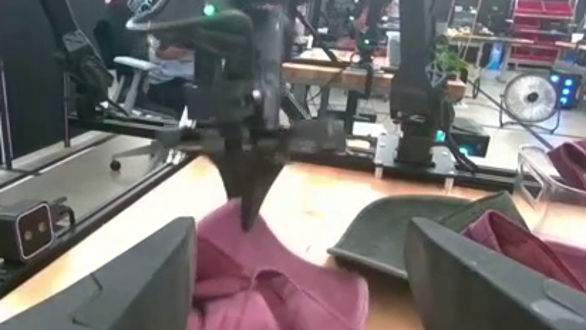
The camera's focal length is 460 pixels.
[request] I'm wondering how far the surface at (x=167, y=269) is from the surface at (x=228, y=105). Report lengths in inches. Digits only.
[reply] 11.8
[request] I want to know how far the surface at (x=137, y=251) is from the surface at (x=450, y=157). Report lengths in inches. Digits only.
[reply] 30.7
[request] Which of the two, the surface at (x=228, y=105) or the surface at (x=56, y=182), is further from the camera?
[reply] surface at (x=56, y=182)
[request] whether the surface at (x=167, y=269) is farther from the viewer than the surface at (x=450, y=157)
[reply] No.
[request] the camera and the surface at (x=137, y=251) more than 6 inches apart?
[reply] No.
